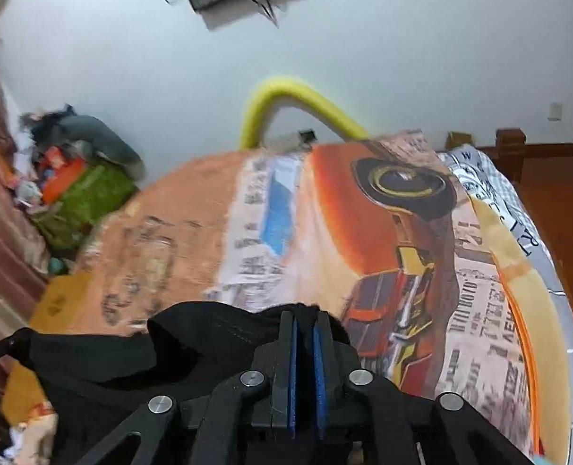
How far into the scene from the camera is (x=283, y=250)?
38.5 centimetres

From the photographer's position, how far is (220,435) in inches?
2.08

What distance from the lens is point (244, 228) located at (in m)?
0.446

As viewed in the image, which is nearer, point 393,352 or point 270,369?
point 270,369

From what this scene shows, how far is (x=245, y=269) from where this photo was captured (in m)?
0.367

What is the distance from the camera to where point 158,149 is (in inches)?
54.75

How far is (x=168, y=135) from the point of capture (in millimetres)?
1327

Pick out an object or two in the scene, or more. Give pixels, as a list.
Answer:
- garment (119, 363)

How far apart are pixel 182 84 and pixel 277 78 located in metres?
0.433

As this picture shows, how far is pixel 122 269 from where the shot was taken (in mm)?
530

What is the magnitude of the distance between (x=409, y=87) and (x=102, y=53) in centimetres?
140.8

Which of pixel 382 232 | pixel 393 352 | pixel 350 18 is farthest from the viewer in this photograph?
pixel 350 18

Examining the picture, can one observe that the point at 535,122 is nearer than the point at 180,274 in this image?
No

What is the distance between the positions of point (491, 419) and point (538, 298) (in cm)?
15.9

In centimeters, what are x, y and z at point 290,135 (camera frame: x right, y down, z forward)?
(1.4, -43.9, 126.2)

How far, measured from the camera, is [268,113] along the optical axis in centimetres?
119.8

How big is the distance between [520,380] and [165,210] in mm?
605

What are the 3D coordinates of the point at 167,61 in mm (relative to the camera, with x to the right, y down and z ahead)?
(-528, -760, 1050)
